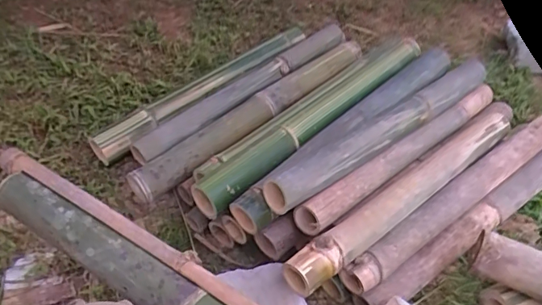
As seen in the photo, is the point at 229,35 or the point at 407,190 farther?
the point at 229,35

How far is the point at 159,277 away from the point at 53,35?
85.6 centimetres

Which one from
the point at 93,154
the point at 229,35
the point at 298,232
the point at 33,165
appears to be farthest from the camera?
the point at 229,35

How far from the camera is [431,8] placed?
153.0 cm

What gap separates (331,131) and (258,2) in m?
0.75

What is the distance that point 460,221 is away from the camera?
31.83 inches

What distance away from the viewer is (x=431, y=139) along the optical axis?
902 mm

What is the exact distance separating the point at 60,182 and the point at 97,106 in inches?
15.52

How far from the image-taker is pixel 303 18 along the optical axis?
55.09 inches

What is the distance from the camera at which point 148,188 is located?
0.84 metres

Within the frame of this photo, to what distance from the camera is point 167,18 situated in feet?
4.29

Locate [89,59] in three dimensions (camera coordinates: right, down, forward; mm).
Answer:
(-440, -226, 1140)

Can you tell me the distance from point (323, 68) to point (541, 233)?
53.9cm

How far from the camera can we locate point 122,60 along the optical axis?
1157 mm

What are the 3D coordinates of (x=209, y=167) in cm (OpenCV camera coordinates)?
(-10.6, 2.6, 80.6)

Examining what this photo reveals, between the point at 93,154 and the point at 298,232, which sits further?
the point at 93,154

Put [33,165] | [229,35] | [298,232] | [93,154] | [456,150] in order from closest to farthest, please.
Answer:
[33,165] → [298,232] → [456,150] → [93,154] → [229,35]

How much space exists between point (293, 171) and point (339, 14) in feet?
2.83

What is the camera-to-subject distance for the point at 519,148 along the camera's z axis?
898mm

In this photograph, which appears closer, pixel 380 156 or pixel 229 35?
pixel 380 156

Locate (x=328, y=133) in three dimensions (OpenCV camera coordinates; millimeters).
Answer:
(103, -34, 839)

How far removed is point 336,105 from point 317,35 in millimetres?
310

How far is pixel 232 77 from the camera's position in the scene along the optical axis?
1.07 metres
